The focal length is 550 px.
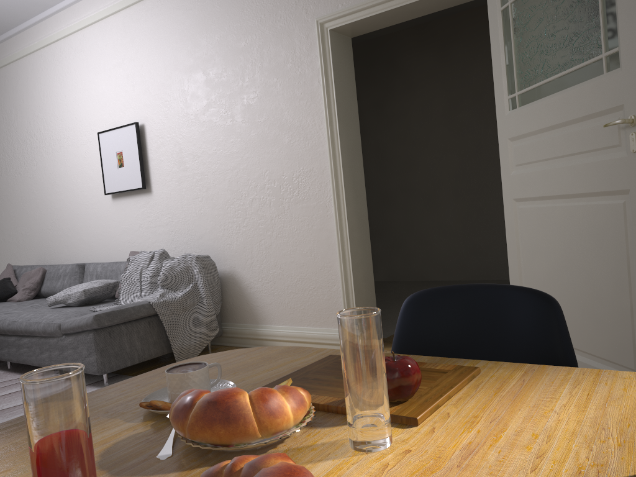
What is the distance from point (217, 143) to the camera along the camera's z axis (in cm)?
429

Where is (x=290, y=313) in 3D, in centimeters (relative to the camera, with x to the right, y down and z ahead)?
(-36, 54, 403)

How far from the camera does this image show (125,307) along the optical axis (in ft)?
11.8

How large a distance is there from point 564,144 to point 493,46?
2.69ft

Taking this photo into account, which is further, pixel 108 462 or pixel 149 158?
pixel 149 158

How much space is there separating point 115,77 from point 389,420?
16.7 ft

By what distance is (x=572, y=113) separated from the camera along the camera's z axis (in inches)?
92.3

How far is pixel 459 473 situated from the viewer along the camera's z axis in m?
0.50

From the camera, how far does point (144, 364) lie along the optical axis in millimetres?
4066

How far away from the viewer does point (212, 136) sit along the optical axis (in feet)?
14.1

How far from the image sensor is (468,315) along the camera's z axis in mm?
1180

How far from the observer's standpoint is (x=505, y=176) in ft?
9.71

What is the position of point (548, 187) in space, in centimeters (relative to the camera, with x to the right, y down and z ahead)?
(98, -24, 258)

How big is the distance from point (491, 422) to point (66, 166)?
5.76m

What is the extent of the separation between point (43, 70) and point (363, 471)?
6195mm

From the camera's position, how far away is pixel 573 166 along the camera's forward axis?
2.38m

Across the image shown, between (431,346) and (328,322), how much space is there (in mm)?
2682

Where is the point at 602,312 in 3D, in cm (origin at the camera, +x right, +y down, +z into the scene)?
(110, 30, 230)

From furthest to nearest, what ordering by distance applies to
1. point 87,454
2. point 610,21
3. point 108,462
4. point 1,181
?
1. point 1,181
2. point 610,21
3. point 108,462
4. point 87,454

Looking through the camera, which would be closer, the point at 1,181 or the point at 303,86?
the point at 303,86

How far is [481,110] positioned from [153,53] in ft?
12.3

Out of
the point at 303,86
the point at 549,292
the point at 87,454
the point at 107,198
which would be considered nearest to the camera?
the point at 87,454

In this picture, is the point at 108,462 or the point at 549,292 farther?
the point at 549,292
